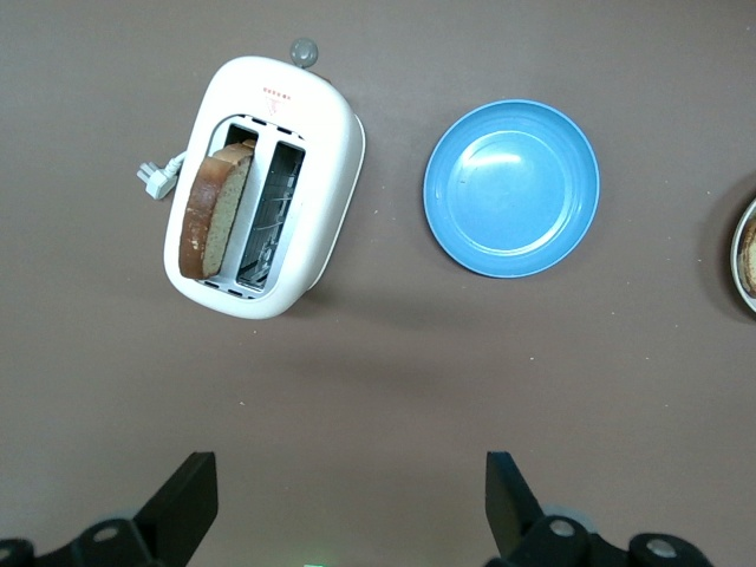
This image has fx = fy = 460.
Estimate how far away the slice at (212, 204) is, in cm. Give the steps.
True size ≈ 10.9 cm
Opposite edges: (191, 277), (230, 145)
Size in the image = √((230 - 191)² + (277 - 145)²) = 138 px
Depth = focal length · true size / size in the image = 460 · 10.9 / 138 = 36.3 cm
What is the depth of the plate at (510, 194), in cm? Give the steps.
True size ≈ 19.7 cm
Opposite edges: (512, 100), (512, 277)
Size in the image = 277 - 100 = 177 px
Depth = focal length · true size / size in the image = 460 · 19.7 / 177 = 51.2 cm
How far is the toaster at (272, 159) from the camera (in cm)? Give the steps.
True size ≈ 21.9 cm
Opposite edges: (222, 312), (303, 68)
Size in the image = √((303 - 222)² + (312 - 68)²) = 257 px
Depth = focal length · true size / size in the image = 460 · 21.9 / 257 = 39.2 cm
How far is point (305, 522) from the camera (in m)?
0.637
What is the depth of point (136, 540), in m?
0.101
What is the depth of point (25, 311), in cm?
58.2
